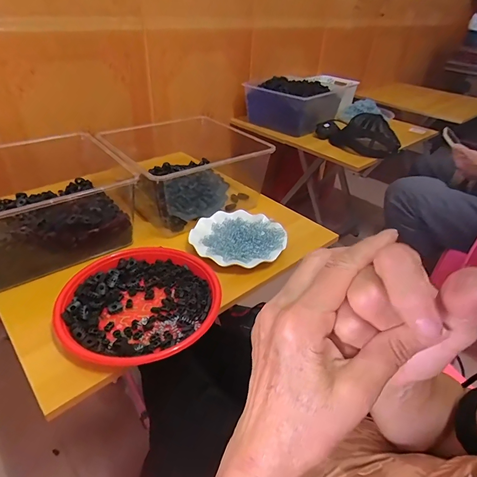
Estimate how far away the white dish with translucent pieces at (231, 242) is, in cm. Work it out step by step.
Edges: (188, 235), (287, 242)
Real span ~ 19.6 cm
Span in the image = sqrt((287 - 188)**2 + (242 - 235)**2) = 99 px
Focal length ~ 340 px
Distance = focal length * real span / span in the image = 340 * 19.6 / 99 = 67.3 cm
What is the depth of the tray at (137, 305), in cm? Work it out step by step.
Edges: (53, 306), (220, 306)
Real span ~ 25.8 cm
Span in the image = 220 - 53 = 167 px
Distance = focal length * real span / span in the image = 340 * 25.8 / 167 = 52.5 cm
